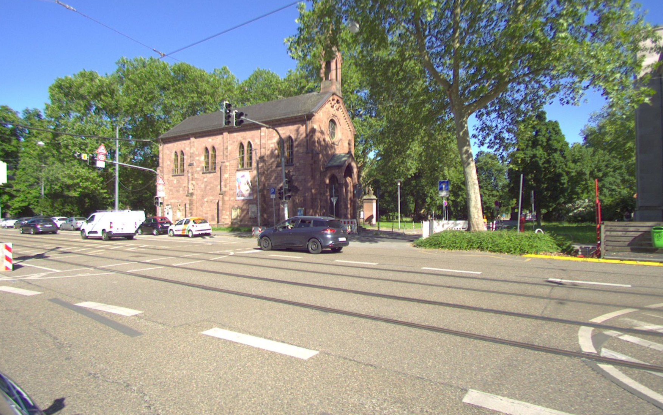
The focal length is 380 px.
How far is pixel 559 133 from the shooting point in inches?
1790

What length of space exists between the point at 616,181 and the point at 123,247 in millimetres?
61199

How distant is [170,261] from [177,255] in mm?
2553

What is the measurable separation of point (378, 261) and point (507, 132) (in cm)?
1205

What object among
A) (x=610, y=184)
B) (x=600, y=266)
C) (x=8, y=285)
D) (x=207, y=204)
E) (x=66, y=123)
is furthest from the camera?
(x=610, y=184)

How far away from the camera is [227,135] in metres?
35.6

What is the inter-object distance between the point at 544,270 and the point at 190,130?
122 feet

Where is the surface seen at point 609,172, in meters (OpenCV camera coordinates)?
(38.60, -4.72, 54.42)

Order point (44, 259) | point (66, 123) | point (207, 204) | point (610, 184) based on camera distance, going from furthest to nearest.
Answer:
point (610, 184) → point (66, 123) → point (207, 204) → point (44, 259)

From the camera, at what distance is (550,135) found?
4522cm

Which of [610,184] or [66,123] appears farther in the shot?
[610,184]

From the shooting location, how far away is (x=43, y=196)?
57.9m

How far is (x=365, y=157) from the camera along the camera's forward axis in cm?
4949

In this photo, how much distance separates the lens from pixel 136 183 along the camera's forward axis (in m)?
58.1

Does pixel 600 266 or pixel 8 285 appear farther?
pixel 600 266

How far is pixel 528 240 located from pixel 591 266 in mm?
2655

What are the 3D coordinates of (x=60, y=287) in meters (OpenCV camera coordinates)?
(-6.29, 1.79, 8.51)

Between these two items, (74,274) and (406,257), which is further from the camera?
(406,257)

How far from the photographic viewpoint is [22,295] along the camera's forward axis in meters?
7.54

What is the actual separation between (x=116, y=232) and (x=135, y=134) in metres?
37.1

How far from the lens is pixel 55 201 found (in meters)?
65.5

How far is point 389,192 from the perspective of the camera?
67.0m

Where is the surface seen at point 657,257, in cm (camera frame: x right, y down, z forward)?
(1139, 167, 1375)
